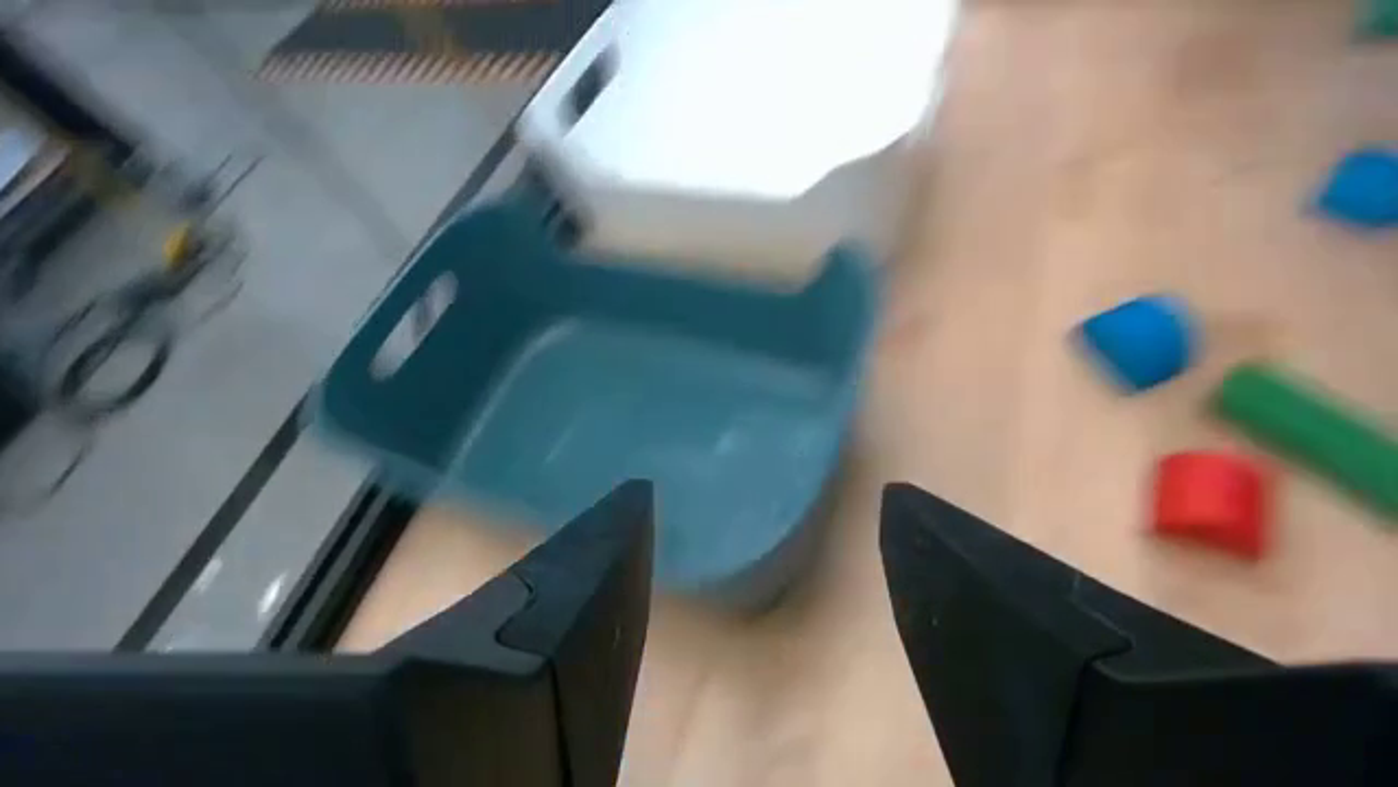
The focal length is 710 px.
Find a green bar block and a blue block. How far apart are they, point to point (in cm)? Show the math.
Green bar block: pixel (1294, 418), depth ~ 25.7 cm
Blue block: pixel (1357, 200), depth ~ 31.0 cm
Gap in the image plane ~ 11.9 cm
Depth gap = 31.0 - 25.7 = 5.3 cm
Total distance = sqrt(gap in the image plane**2 + depth gap**2) = sqrt(11.9**2 + 5.3**2) = 13.0 cm
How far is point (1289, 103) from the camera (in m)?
0.365
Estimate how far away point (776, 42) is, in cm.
40.4
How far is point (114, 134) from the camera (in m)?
2.436
